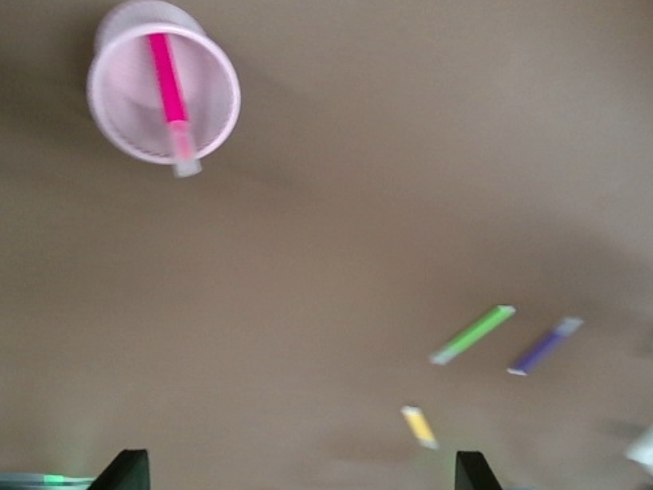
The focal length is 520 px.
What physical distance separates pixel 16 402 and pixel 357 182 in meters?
0.430

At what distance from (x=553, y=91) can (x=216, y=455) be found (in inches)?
24.62

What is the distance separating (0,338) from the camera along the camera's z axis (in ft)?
1.642

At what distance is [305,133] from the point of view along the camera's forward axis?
490 mm

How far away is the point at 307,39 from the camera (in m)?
0.443

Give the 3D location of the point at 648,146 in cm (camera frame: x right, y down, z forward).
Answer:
(41.4, -12.7, 65.9)

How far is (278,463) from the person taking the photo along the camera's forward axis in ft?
2.529

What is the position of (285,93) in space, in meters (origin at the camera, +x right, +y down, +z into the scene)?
(-0.036, -0.133, 0.463)

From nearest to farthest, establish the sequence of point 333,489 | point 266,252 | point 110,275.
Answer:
point 110,275 < point 266,252 < point 333,489

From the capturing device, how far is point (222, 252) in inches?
20.92

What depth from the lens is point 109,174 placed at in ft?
1.476

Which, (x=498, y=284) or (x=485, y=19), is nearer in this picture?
(x=485, y=19)

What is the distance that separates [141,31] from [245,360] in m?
0.412

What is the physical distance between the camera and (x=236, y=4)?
0.410 metres

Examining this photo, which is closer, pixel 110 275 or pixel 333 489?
pixel 110 275

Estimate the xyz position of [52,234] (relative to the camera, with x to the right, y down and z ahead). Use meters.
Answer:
(-0.242, -0.009, 0.462)

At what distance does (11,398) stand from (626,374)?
3.426 ft

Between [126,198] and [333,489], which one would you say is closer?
[126,198]

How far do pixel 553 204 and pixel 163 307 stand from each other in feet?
1.603

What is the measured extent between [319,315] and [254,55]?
0.311m

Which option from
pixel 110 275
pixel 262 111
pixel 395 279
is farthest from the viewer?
pixel 395 279

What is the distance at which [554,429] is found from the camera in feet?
3.382

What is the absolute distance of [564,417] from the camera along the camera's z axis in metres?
1.017
